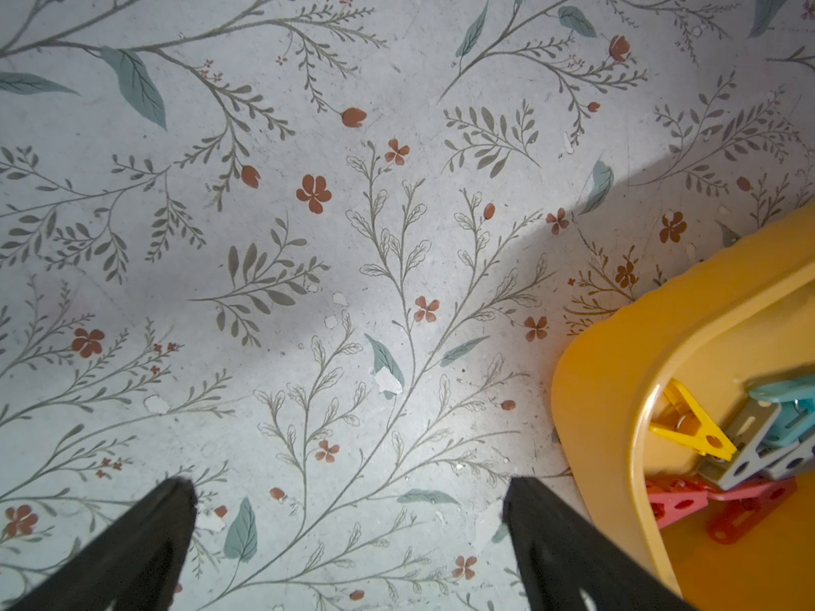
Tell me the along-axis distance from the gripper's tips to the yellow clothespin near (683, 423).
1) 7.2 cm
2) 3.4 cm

1) 7.2 cm

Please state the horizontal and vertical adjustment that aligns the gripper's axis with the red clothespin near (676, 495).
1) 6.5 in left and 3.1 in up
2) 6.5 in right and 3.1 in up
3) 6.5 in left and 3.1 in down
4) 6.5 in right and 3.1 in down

4) 6.5 in right and 3.1 in down

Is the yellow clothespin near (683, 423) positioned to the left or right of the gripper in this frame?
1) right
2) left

1) right

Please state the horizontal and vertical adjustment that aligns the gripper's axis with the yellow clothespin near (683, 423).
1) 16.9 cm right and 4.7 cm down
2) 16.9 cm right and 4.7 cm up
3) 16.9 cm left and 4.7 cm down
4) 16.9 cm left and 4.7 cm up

1) 16.9 cm right and 4.7 cm down

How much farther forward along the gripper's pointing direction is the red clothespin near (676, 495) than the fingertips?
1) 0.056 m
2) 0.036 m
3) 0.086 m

1) 0.056 m

